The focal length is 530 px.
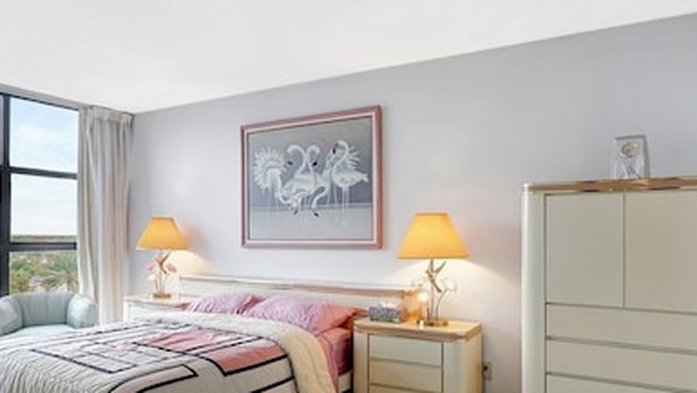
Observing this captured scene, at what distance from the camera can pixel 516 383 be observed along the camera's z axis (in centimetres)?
355

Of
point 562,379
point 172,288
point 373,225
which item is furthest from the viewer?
point 172,288

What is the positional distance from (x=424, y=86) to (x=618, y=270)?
6.16 feet

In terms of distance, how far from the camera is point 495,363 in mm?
3635

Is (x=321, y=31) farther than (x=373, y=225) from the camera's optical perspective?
No

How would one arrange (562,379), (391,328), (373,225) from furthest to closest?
(373,225)
(391,328)
(562,379)

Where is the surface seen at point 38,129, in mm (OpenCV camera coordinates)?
(-2957, -635, 4885)

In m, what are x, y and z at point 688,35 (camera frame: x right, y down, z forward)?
(1.96, -0.92, 3.31)

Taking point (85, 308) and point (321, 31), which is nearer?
point (321, 31)

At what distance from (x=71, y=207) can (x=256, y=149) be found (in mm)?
2062

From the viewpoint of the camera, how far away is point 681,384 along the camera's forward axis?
270 cm

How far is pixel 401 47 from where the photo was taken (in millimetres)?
3760

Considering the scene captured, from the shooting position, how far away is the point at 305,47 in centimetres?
372

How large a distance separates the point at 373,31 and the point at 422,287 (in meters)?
1.81

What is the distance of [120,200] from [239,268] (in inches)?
63.1

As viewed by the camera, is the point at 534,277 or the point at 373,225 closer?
the point at 534,277

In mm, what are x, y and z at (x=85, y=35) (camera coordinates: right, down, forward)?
(-1696, -1031, 3371)

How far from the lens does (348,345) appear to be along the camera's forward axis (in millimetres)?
3691

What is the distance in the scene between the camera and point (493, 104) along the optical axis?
3787mm

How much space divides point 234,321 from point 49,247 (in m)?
2.53

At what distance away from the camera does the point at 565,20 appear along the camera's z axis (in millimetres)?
3368

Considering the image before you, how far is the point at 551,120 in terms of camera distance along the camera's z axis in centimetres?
361

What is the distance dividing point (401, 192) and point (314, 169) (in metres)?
0.79
